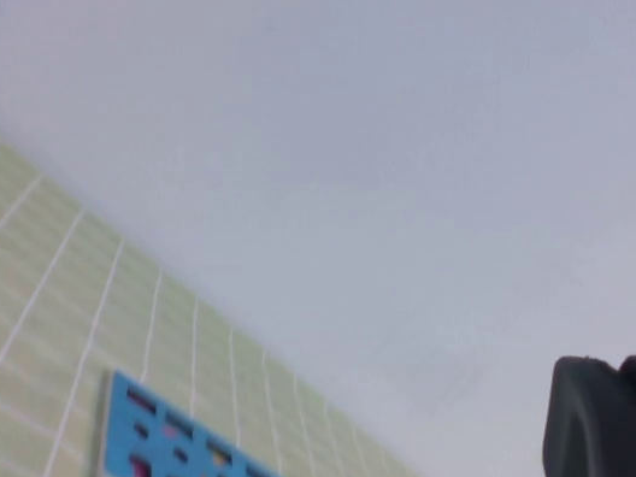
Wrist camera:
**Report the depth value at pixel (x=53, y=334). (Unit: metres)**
0.509 metres

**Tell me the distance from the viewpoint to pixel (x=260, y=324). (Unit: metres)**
0.809 metres

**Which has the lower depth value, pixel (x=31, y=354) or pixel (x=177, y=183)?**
pixel (x=31, y=354)

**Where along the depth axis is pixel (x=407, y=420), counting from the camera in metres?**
0.854 metres

